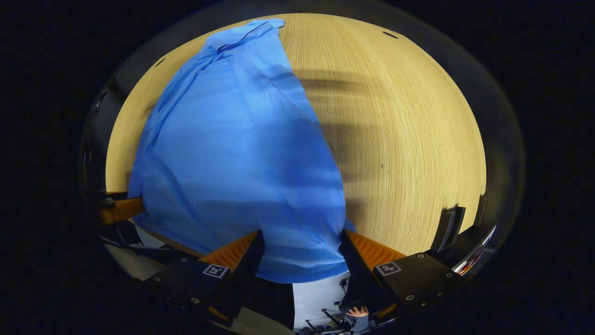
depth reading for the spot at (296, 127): 134 millimetres
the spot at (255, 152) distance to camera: 136 millimetres
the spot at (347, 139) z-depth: 137 millimetres
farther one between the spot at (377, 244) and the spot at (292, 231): the spot at (292, 231)
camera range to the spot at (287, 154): 132 millimetres
